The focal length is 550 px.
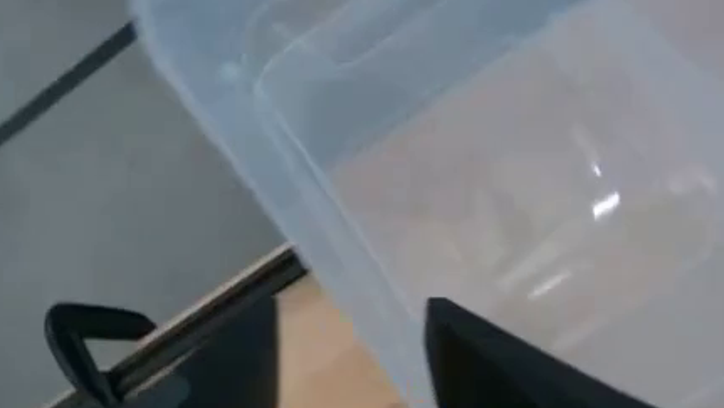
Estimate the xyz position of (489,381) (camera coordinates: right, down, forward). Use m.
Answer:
(0.018, 0.025, 0.077)

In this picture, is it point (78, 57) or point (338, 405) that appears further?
point (78, 57)

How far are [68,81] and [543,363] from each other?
181.0cm

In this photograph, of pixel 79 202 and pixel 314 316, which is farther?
pixel 79 202

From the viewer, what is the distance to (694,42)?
0.251 m

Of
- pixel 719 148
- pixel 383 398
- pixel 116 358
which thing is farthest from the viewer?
pixel 116 358

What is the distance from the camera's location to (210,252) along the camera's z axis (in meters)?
1.346

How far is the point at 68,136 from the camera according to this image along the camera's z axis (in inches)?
60.27

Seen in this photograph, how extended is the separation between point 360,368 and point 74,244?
1325mm

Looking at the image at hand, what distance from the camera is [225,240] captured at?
52.96 inches

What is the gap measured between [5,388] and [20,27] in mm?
1135

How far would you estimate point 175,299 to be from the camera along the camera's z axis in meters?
1.336

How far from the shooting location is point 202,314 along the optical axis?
0.414 m

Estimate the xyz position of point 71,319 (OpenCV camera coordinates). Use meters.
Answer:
(-0.236, 0.094, 0.414)

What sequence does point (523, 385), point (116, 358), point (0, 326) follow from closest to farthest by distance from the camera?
1. point (523, 385)
2. point (116, 358)
3. point (0, 326)

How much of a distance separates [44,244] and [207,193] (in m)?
0.525

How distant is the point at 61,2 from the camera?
1.663 m

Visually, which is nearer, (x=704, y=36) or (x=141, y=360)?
(x=704, y=36)

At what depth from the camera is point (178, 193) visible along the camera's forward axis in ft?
4.610

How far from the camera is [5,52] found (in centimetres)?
166.0

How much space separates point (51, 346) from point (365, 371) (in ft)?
0.782

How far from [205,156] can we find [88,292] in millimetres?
490

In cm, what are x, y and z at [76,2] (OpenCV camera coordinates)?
(-90.3, -63.8, 164.7)
